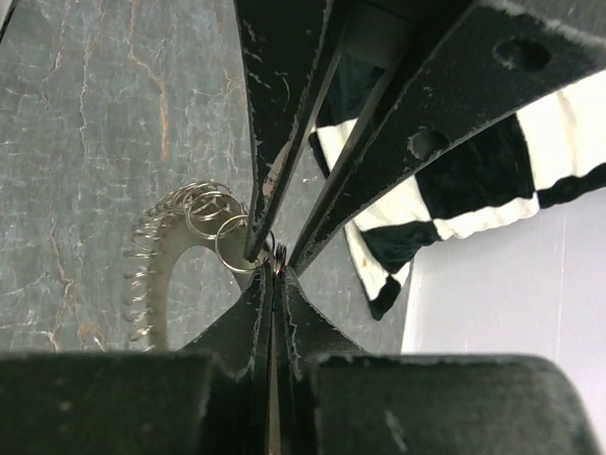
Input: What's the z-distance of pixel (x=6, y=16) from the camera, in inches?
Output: 13.6 inches.
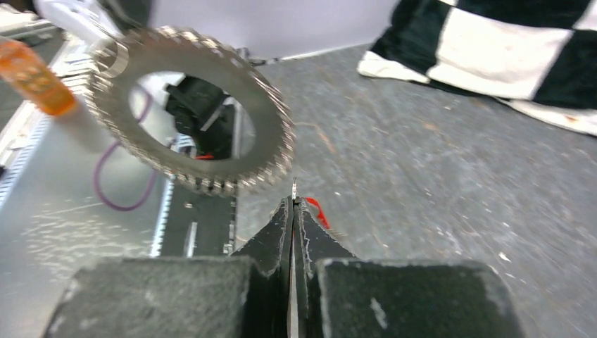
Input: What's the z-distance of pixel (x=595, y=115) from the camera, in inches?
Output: 17.9 inches.
